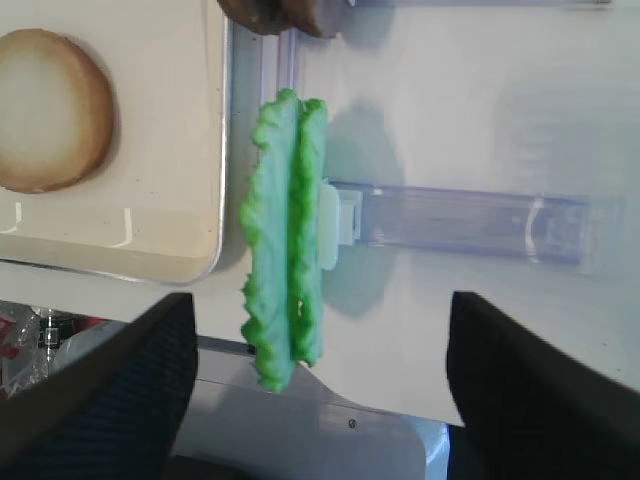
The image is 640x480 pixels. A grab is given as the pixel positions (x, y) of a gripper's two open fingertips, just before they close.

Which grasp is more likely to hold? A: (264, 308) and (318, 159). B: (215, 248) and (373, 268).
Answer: B

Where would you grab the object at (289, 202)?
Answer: [[214, 231], [371, 242]]

